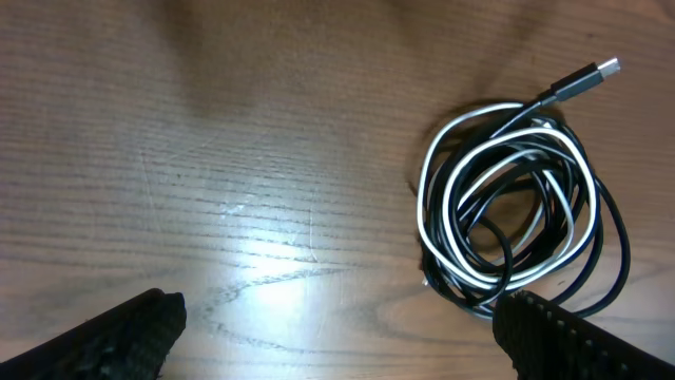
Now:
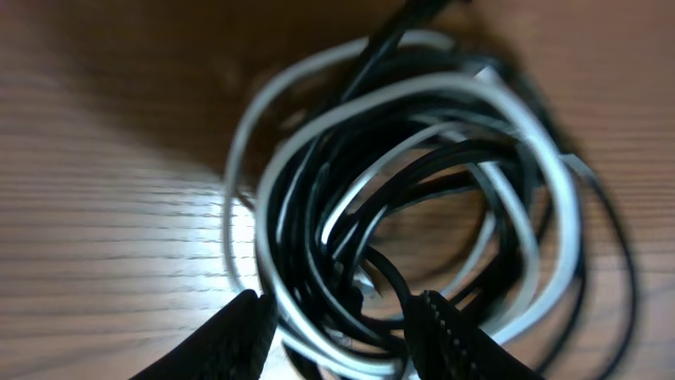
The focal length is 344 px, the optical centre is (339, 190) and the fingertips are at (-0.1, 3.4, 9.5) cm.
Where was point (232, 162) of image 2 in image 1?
[426, 163]
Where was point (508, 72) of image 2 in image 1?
[558, 125]
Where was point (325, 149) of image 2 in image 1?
[471, 160]
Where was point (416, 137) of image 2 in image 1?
[512, 157]
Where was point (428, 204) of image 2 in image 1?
[505, 198]
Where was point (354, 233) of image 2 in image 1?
[477, 207]
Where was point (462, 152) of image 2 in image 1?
[535, 164]
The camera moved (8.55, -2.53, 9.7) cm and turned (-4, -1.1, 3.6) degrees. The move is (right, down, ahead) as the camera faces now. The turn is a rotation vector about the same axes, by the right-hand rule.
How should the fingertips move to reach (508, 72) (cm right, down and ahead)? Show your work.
In image 1: (558, 125)
Lens distortion: small
Without the rotation = (558, 125) rotated by (4, 1.1, -3.6) degrees = (566, 84)
Parallax in x = 566 - 508 = 58 px
Pixels from centre = 566 - 339 = 227 px
Depth = (focal length × move right - pixels from centre × move ahead) / parallax = (344 × 8.55 - 227 × 9.7) / 58 = (2941.2 - 2201.9) / 58 = 739.3 / 58 = 12.7 cm
Right of the camera = (x - centre x) × depth / focal length = (508 - 339) × 12.7 / 344 = 6.2 cm
Down from the camera = (y - centre y) × depth / focal length = (72 - 190) × 12.7 / 344 = -4.4 cm
Offset = (right, down, depth) - fingertips = (6.2, -4.4, 12.7) - (-0.1, 3.4, 9.5) = (6.3, -7.8, 3.2) cm
Between the fingers? no
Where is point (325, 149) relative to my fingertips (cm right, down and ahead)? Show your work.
In image 1: (471, 160)
Lens distortion: small
Without the rotation = (471, 160) rotated by (4, 1.1, -3.6) degrees = (477, 127)
Parallax in x = 477 - 325 = 152 px
Pixels from centre = 477 - 339 = 138 px
Depth = (focal length × move right - pixels from centre × move ahead) / parallax = (344 × 8.55 - 138 × 9.7) / 152 = (2941.2 - 1338.6) / 152 = 1602.6 / 152 = 10.5 cm
Right of the camera = (x - centre x) × depth / focal length = (325 - 339) × 10.5 / 344 = -0.4 cm
Down from the camera = (y - centre y) × depth / focal length = (149 - 190) × 10.5 / 344 = -1.3 cm
Offset = (right, down, depth) - fingertips = (-0.4, -1.3, 10.5) - (-0.1, 3.4, 9.5) = (-0.3, -4.7, 1.0) cm
Between the fingers? no
